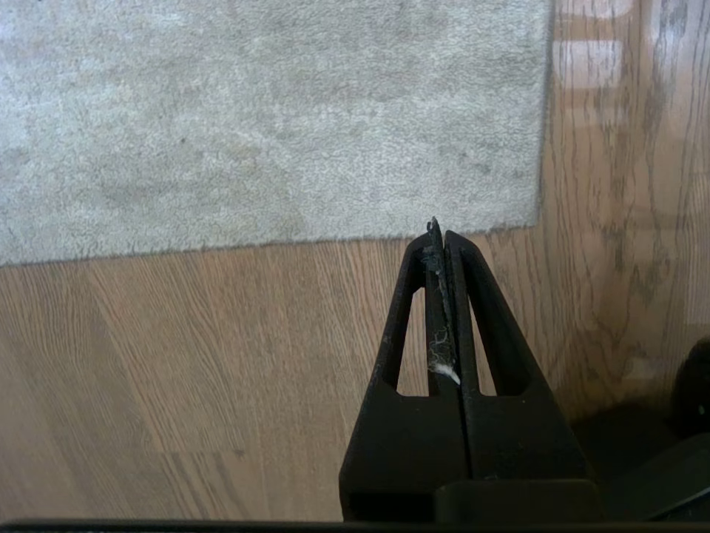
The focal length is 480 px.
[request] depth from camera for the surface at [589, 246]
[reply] About 47.8 cm
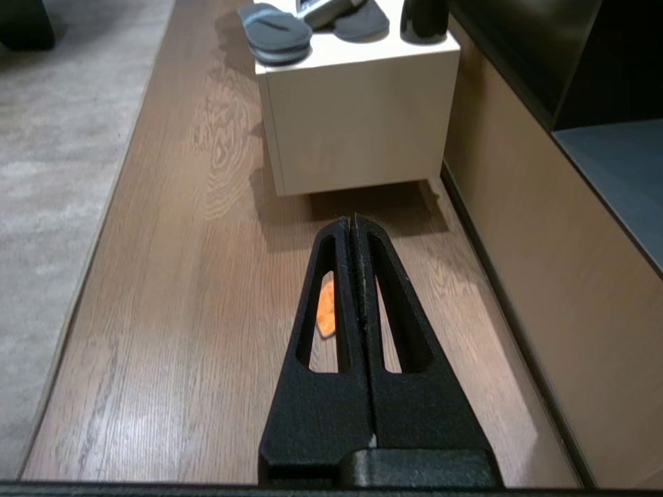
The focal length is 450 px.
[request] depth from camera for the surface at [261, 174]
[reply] About 124.9 cm
